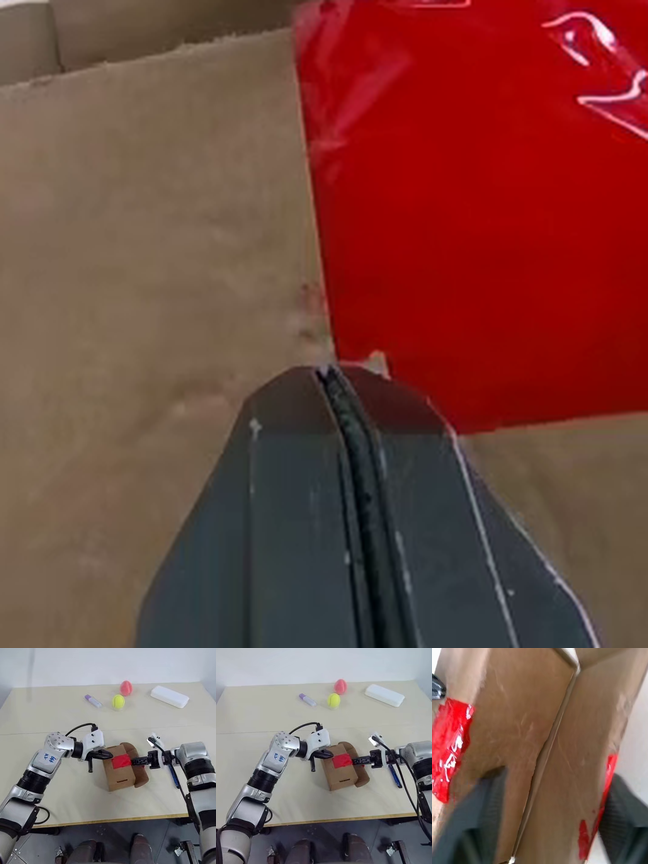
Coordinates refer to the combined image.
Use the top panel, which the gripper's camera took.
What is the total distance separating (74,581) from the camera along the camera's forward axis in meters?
0.097

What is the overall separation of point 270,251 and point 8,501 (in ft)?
0.136

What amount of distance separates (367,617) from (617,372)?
53 mm

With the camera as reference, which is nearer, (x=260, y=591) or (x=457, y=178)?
(x=260, y=591)

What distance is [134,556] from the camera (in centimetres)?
9.9

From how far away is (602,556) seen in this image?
0.094 meters

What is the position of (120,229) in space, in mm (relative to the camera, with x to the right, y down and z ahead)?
(-26, -12, 120)

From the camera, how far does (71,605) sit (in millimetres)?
95

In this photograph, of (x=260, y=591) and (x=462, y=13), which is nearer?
(x=260, y=591)

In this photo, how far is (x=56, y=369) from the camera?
11.2 centimetres

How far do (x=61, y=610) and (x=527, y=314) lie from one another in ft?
0.190

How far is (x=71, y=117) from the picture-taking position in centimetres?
12.9

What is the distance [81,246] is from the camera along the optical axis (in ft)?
0.393

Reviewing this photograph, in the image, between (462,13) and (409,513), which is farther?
(462,13)

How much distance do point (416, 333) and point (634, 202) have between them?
30 mm

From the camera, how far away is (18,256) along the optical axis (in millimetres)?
120

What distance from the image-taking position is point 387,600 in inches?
2.44

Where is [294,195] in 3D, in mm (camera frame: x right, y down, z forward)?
(-4, -16, 116)

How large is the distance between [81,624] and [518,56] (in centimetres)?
8.2

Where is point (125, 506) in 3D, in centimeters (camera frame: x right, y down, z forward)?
(-2.2, 2.0, 10.2)

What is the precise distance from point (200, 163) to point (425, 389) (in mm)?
43
